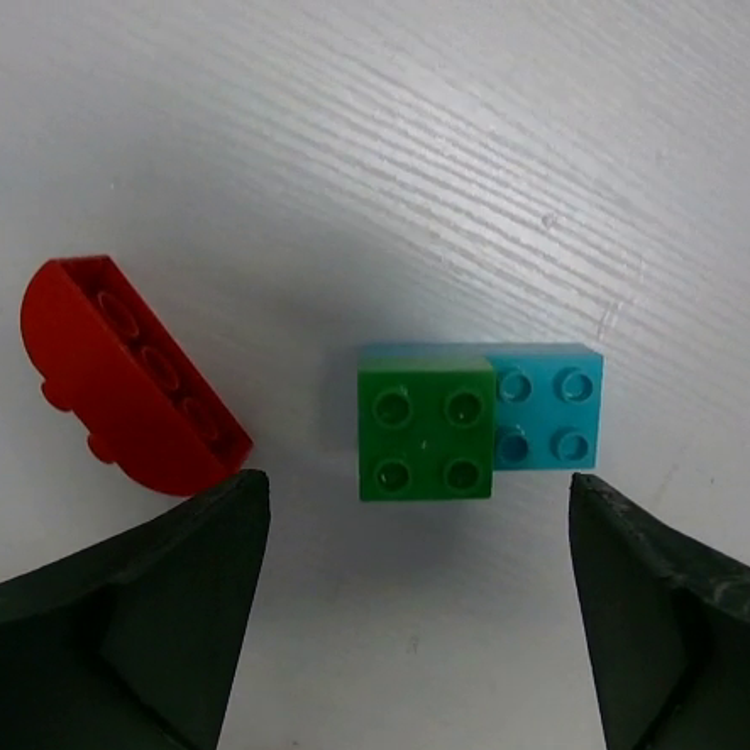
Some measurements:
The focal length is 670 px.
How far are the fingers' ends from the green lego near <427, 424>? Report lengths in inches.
That's about 0.6 in.

